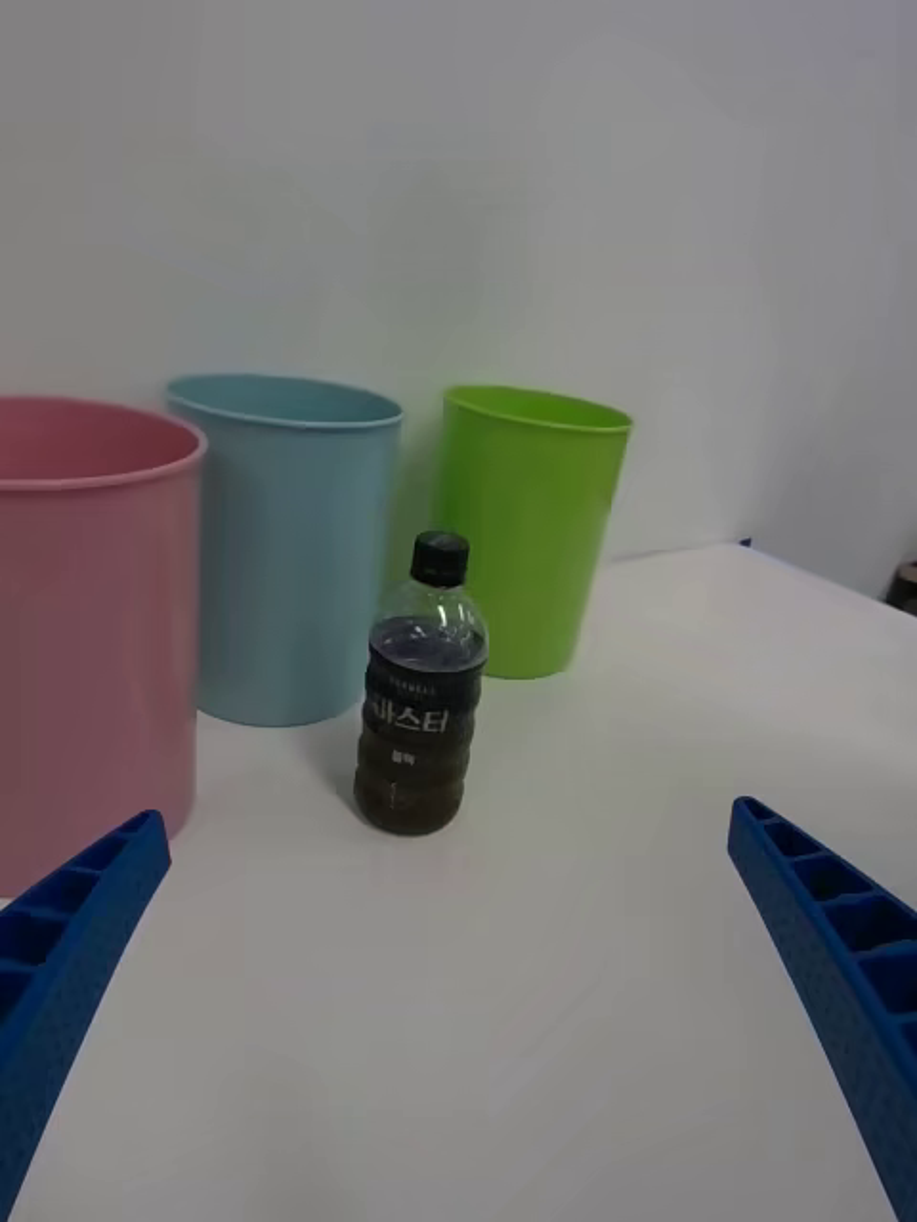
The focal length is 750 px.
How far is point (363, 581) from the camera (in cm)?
54.2
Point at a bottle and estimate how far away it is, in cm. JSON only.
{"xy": [421, 692], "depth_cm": 41.2}
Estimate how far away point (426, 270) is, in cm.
62.2
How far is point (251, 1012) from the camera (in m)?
0.336
